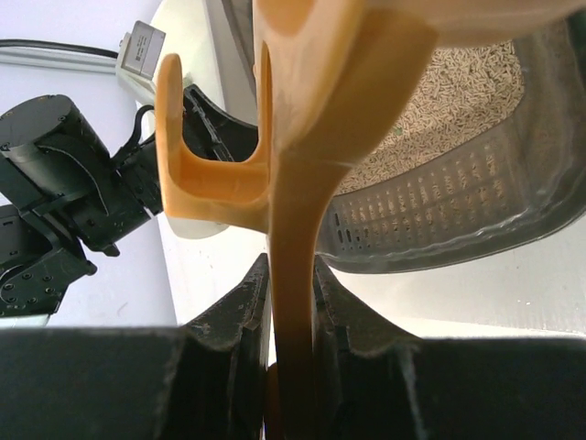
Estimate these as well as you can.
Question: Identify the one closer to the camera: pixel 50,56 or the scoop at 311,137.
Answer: the scoop at 311,137

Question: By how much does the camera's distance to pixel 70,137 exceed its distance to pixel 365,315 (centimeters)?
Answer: 14.4 centimeters

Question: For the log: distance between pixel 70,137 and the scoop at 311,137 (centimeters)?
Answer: 22.6 centimeters

